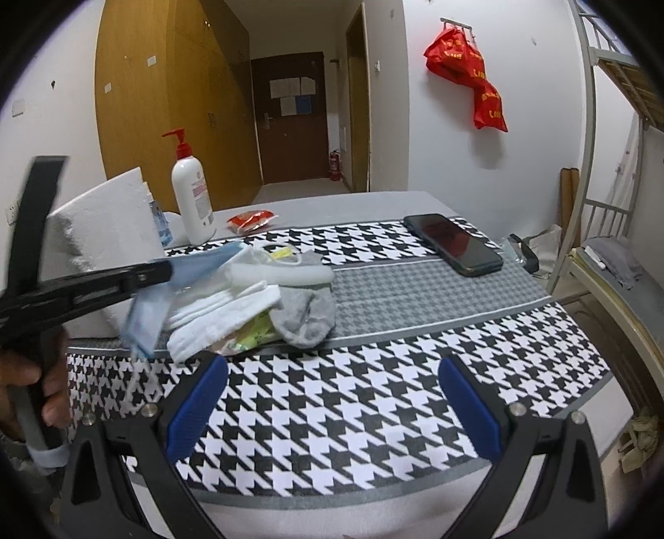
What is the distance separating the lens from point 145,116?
90.7 cm

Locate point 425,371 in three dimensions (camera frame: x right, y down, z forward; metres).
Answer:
(0.072, 0.069, 0.178)

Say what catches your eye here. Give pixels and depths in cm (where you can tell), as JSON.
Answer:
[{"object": "grey sock", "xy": [307, 311], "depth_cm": 21.3}, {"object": "bunk bed", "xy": [650, 302]}, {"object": "masks", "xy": [145, 319], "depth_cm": 15.9}, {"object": "black phone", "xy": [452, 245], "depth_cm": 31.1}]

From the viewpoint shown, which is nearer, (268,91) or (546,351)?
(546,351)

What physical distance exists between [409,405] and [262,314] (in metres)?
0.13

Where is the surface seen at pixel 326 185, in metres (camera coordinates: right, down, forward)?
(-0.083, -1.315, 3.305)

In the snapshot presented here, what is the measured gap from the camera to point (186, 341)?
185 mm

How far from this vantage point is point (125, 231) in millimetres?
232

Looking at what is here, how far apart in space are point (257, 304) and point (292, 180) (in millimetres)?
3849

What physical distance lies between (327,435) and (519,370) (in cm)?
16.4

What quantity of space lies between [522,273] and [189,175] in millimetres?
498

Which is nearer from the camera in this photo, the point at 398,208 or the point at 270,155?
the point at 398,208

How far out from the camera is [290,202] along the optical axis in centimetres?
50.6

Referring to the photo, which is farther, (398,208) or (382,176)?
(382,176)

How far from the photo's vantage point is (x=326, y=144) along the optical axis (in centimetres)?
337.8

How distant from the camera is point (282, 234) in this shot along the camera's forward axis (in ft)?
1.26

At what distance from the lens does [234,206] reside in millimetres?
2230

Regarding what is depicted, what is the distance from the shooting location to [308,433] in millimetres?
145
